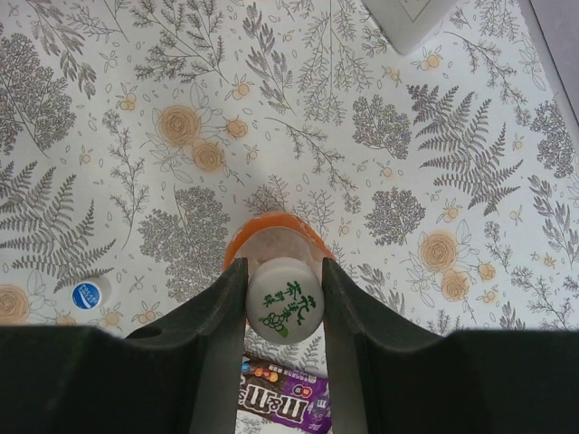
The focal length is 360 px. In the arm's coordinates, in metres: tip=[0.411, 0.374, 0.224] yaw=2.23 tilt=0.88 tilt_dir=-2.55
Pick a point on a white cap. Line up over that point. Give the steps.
White cap: at (286, 298)
Going straight down, the gripper lands at: (286, 266)
Error right in the image ≈ -0.001 m
Error up in the image ≈ -0.008 m
Image right, in the arm's axes = (cos(yaw), sin(yaw)) = (cos(2.23), sin(2.23)) = (-0.612, 0.790)
Image up, in the arm's axes = (-sin(yaw), cos(yaw)) = (-0.790, -0.612)
Move = error right * image right + error up * image up = -0.001 * (-0.612, 0.790) + (-0.008) * (-0.790, -0.612) = (0.007, 0.004) m
New position = tip + move = (0.411, 0.374) + (0.007, 0.004) = (0.418, 0.378) m
Length of the move = sqrt(0.007^2 + 0.004^2) = 0.008 m
Lined up already (within 0.02 m)? 0.008 < 0.02, so yes
